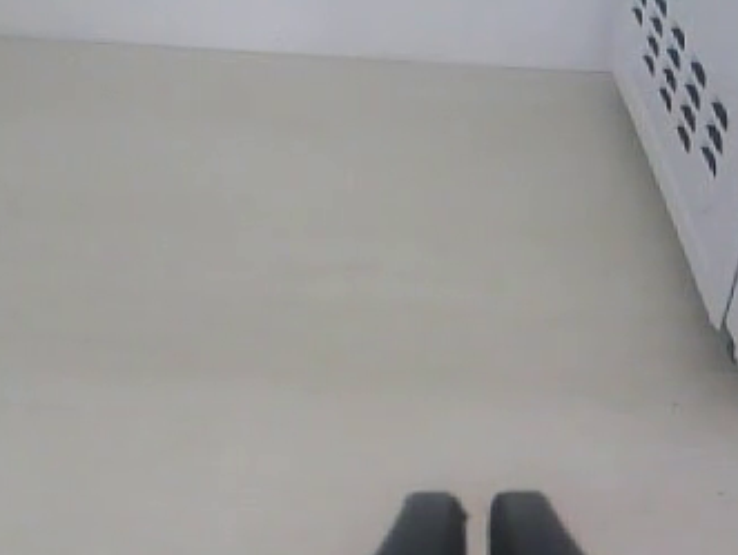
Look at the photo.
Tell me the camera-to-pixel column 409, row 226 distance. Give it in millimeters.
509 mm
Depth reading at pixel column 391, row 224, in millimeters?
510 mm
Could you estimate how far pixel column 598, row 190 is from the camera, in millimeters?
547 mm
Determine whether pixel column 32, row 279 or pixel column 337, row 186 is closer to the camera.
Pixel column 32, row 279
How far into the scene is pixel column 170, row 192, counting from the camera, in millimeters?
522 mm
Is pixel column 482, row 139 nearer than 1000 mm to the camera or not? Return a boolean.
True
